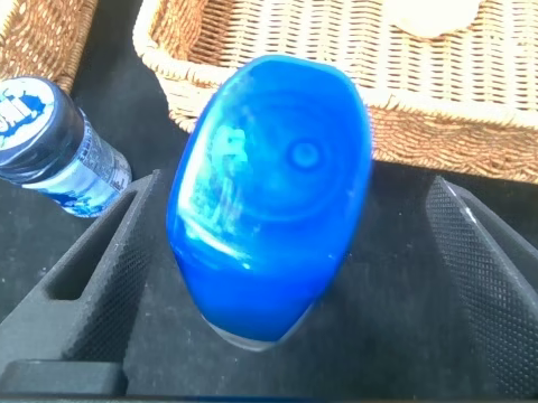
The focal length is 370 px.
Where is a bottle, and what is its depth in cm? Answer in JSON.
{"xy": [28, 138], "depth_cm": 14.8}
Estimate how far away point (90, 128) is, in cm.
18.1
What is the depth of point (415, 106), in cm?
17.2
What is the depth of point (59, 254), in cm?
22.0
